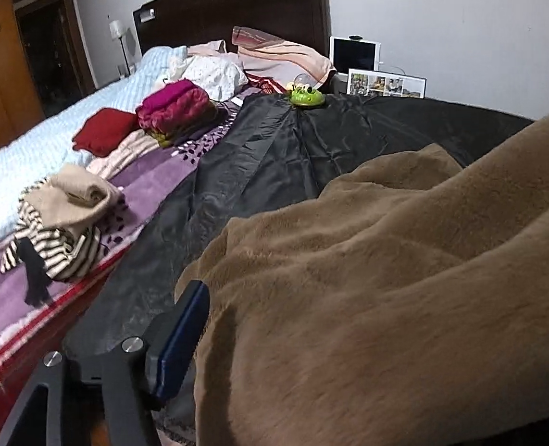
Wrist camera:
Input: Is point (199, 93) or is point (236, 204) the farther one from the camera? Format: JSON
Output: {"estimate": "point (199, 93)"}
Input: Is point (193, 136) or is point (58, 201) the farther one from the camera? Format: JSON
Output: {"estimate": "point (193, 136)"}
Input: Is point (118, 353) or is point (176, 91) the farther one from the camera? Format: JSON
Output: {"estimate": "point (176, 91)"}
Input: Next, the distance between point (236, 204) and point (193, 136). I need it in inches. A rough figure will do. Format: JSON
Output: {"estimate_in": 30}
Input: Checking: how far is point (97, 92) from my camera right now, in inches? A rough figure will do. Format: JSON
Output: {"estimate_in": 63}
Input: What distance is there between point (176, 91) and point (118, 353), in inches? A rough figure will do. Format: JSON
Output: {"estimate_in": 43}
